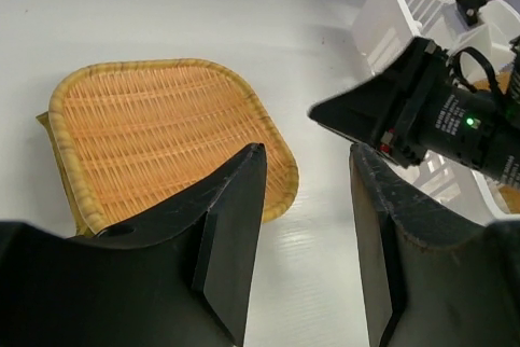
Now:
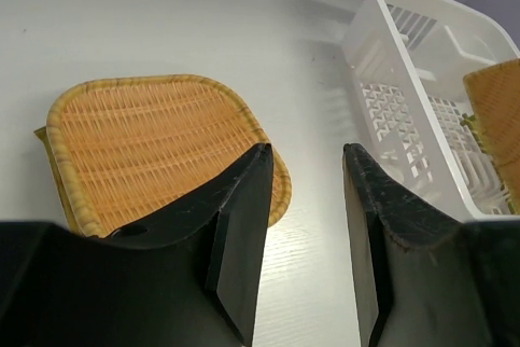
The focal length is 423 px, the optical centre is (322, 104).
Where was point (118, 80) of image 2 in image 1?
[123, 64]
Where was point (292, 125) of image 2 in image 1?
[300, 112]
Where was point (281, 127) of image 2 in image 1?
[289, 114]
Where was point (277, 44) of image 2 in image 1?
[286, 28]
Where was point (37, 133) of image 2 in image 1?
[39, 118]
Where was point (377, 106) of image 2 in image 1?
hidden
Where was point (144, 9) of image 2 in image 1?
out of view
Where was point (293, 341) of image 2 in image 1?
[299, 333]
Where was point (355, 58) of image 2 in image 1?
[366, 44]
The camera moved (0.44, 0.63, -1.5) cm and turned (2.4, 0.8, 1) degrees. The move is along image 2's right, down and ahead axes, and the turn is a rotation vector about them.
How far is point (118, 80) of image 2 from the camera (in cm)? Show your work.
In image 1: (123, 64)
Lens distortion: small
Corrected for the turn = (123, 64) rotated by (-2.4, -0.8, -1) degrees = (116, 85)
Parallax in y = 85 - 80 = 5 px, too small to triangulate
Depth by eye ~ 40.5 cm
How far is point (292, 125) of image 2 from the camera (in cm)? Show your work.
In image 1: (300, 112)
Lens distortion: small
Corrected for the turn = (300, 112) rotated by (-2.4, -0.8, -1) degrees = (294, 130)
Parallax in y = 130 - 125 = 5 px, too small to triangulate
Depth by eye ~ 56.8 cm
